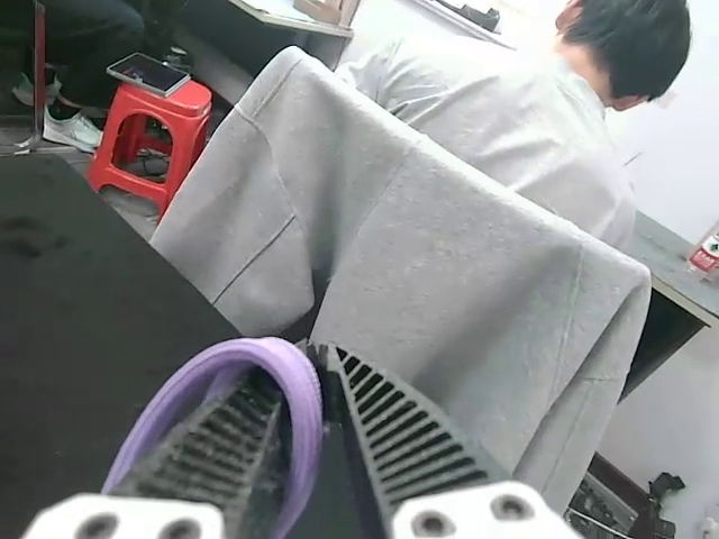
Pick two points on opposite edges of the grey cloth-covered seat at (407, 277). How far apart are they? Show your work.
True size ≈ 51.6 cm
Opposite edges: (206, 151), (614, 407)
Size in the image = sqrt((614 - 206)^2 + (407 - 151)^2) = 482 px
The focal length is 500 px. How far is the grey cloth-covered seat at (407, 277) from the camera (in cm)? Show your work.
Distance from the camera = focal length * true size / size in the image = 500 * 51.6 / 482 = 53.5 cm
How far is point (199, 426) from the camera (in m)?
0.095
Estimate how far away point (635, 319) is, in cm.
49.2
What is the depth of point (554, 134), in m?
0.639
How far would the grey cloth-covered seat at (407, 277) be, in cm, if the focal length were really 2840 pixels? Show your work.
Distance from the camera = focal length * true size / size in the image = 2840 * 51.6 / 482 = 304.0 cm
